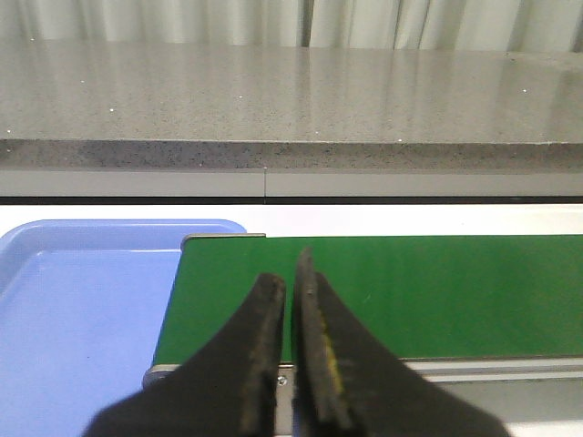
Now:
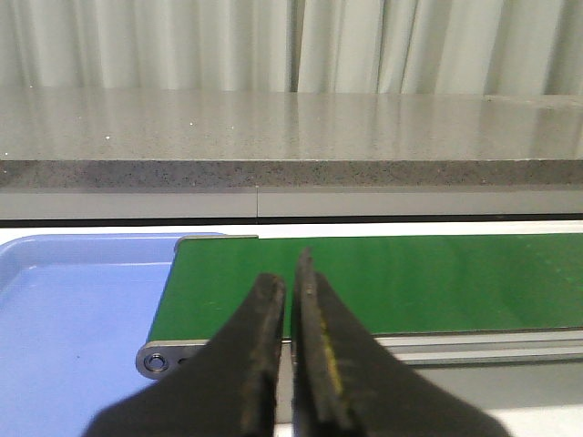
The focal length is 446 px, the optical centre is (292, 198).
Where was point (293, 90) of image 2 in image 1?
[305, 44]
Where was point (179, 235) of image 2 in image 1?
[187, 223]
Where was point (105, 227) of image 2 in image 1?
[112, 205]
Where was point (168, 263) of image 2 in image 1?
[177, 254]
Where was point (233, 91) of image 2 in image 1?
[242, 46]
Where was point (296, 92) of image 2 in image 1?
[308, 47]
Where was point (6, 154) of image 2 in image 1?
[8, 131]
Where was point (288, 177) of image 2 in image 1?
[297, 158]
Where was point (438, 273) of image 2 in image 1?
[448, 284]
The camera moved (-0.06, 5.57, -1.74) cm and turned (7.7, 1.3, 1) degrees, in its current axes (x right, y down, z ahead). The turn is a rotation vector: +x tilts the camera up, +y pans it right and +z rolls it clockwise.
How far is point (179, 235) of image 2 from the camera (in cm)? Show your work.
Match in image 1: (187, 223)
Lens distortion: small
Without the rotation = (187, 223) rotated by (-7.7, -1.3, -1) degrees = (175, 286)
Shift in y = 286 - 235 = 51 px
Pixels from centre = 286 - 198 = 88 px
Depth = (focal length * move down - pixels from centre * move ahead) / shift = (446 * 5.57 - 88 * (-1.74)) / 51 = (2484.22 - (-153.12)) / 51 = 2637.34 / 51 = 51.7 cm
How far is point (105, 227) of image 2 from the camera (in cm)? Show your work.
Match in image 1: (112, 205)
Lens distortion: small
Without the rotation = (112, 205) rotated by (-7.7, -1.3, -1) degrees = (99, 269)
Shift in y = 269 - 227 = 42 px
Pixels from centre = 269 - 198 = 71 px
Depth = (focal length * move down - pixels from centre * move ahead) / shift = (446 * 5.57 - 71 * (-1.74)) / 42 = (2484.22 - (-123.54)) / 42 = 2607.76 / 42 = 62.1 cm
